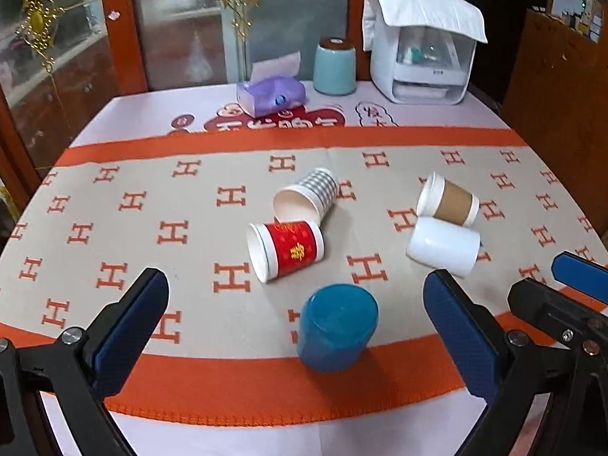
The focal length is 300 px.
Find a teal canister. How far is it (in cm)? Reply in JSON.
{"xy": [335, 66], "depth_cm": 71.3}
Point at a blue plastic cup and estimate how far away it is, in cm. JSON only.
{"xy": [337, 325], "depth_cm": 22.7}
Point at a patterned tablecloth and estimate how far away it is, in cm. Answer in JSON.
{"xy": [195, 207], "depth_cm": 46.6}
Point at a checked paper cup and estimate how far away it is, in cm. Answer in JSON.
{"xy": [307, 193], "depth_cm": 38.9}
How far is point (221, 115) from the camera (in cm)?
69.0
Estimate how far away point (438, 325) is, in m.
0.095
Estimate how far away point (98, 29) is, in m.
0.722
